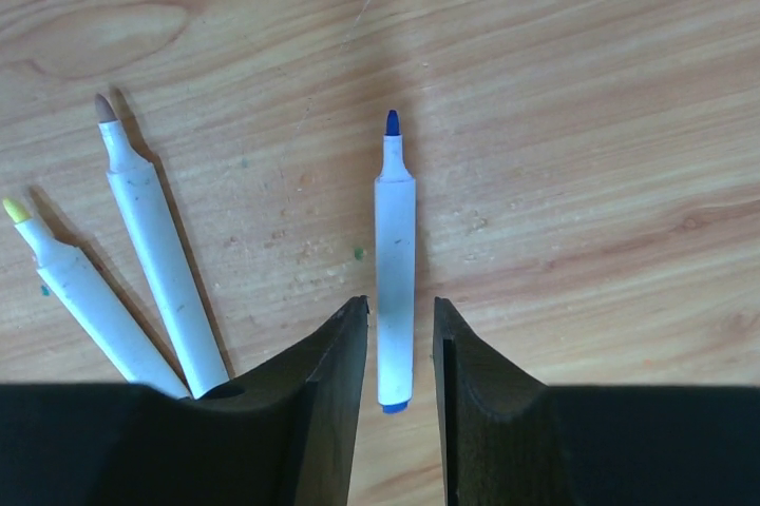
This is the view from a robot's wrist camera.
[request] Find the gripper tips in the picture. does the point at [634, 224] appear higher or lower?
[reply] In the picture, the point at [634, 224] appears higher than the gripper tips.
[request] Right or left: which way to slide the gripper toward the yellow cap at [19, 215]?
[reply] It's left for the yellow cap at [19, 215].
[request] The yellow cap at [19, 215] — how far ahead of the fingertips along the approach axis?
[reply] 0.4 in along the approach axis.
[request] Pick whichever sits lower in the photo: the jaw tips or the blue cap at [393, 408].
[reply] The blue cap at [393, 408] is lower in the photo.
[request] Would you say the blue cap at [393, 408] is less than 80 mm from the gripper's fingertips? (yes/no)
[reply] yes
